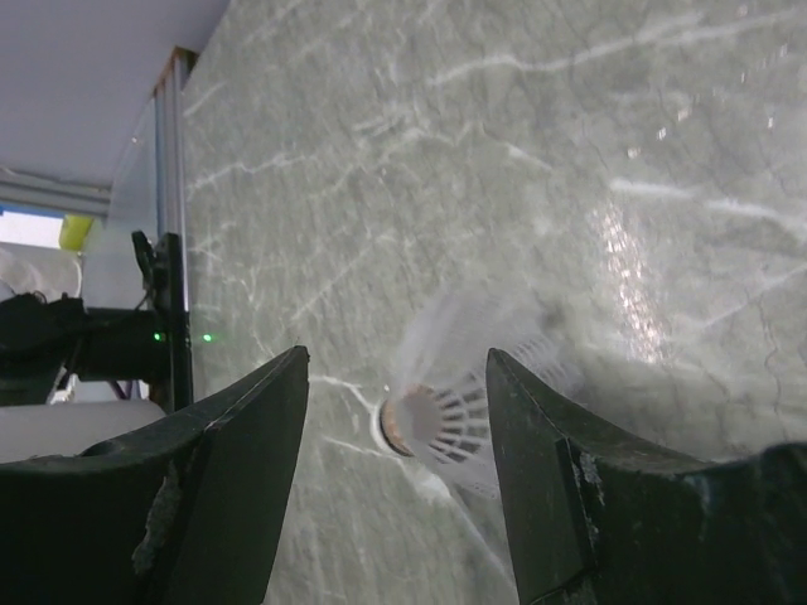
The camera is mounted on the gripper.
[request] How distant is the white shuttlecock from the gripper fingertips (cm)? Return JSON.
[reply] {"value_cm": 4.6}
